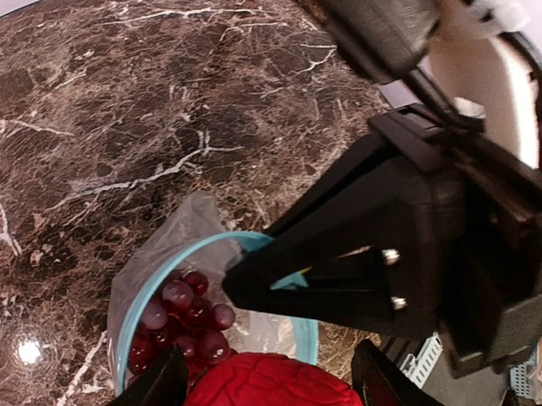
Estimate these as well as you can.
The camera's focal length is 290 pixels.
- Compared with point column 34, row 113, is point column 379, row 178 farther from the camera? Answer yes or no.
- No
- camera to point column 74, row 19 distance pls
- It's 29.6 centimetres away.
- How far back from the lens is point column 80, row 114?
- It's 26.8 centimetres away.
- Find the distance between point column 446, row 238 and the camera.
- Looks like 6.5 centimetres.
- Estimate the distance that separates point column 80, row 114 and point column 34, row 113.
- Around 5.9 centimetres, point to point.
- How long would a straight line from point column 373, row 128 to point column 446, row 238 be?
- Roughly 5.6 centimetres.
